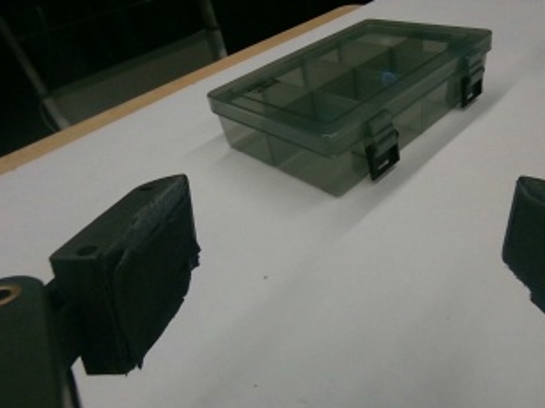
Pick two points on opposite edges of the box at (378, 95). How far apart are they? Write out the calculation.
Real size ≈ 21.0 cm
Edges: (249, 155), (488, 45)
Size in the image = √((488 − 249)² + (155 − 45)²) = 263 px
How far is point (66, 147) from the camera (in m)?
0.366
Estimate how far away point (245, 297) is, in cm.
19.7
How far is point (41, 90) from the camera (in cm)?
135.5
